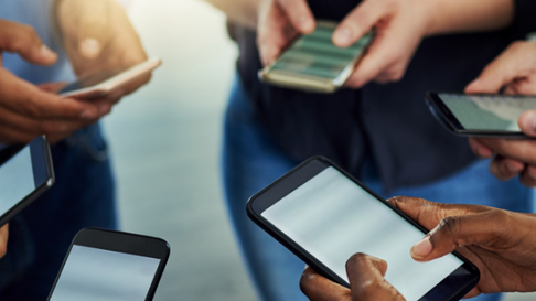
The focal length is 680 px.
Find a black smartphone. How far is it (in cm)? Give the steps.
Location: (357, 227)
Opposite edges: (267, 187), (465, 293)
Span in the image = sqrt((465 - 267)**2 + (293 - 187)**2) = 225 px
True span ~ 13.2 cm
Depth = focal length * true span / span in the image = 680 * 13.2 / 225 = 39.9 cm
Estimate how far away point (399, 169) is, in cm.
53.1
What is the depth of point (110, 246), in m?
0.408
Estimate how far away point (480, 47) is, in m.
0.540
